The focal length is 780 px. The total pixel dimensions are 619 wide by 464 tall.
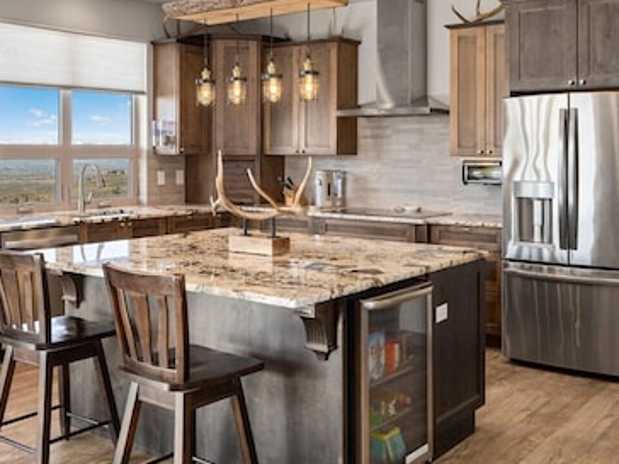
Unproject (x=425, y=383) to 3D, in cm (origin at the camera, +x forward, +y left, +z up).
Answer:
(336, -50, -64)

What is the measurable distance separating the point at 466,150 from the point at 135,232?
2624 millimetres

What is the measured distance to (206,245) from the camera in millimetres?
3970

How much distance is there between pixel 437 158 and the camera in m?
6.39

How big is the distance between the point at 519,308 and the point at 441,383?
1.73 meters

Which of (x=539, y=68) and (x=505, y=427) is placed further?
(x=539, y=68)

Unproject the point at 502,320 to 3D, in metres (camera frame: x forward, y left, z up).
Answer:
(5.24, -1.29, -0.59)

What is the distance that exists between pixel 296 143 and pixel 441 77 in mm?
1375

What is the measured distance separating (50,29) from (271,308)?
13.1 ft

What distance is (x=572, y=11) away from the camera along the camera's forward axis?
15.9 ft

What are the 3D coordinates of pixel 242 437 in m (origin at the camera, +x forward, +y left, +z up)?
(2.93, 0.25, -0.75)

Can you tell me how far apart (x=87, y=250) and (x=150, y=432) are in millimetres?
907

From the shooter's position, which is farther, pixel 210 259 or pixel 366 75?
pixel 366 75

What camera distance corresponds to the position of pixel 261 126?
22.7ft

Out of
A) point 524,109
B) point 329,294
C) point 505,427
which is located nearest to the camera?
point 329,294

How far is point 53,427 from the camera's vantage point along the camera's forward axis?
399cm

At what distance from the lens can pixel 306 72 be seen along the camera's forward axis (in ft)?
13.3

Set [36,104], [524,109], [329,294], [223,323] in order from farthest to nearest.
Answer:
[36,104]
[524,109]
[223,323]
[329,294]

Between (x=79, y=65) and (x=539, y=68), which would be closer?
(x=539, y=68)

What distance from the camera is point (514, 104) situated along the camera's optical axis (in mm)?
4946

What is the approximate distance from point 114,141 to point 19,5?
1416mm

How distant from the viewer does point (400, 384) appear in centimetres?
326

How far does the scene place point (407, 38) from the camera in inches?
243
